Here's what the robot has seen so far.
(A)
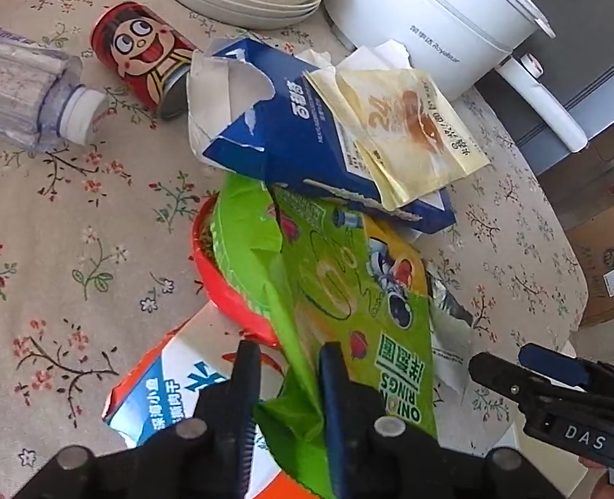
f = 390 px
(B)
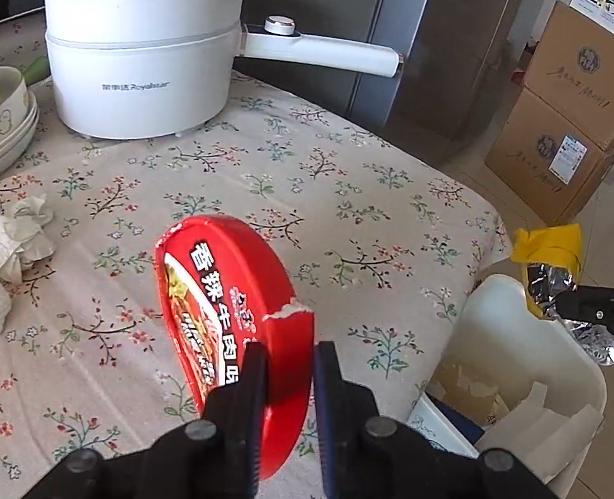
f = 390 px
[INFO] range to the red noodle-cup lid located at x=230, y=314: 0.132 m
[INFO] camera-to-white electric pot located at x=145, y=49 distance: 0.295 m
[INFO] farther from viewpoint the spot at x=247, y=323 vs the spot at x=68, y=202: The spot at x=68, y=202
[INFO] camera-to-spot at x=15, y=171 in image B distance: 0.315 m
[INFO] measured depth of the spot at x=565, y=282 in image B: 0.204 m
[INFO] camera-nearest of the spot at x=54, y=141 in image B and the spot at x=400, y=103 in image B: The spot at x=54, y=141 in image B
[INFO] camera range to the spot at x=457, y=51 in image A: 0.344 m
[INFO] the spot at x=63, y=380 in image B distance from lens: 0.207 m
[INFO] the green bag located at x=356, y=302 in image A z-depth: 0.181 m
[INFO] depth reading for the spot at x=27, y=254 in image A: 0.166 m
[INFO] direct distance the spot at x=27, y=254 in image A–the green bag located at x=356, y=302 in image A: 0.172 m
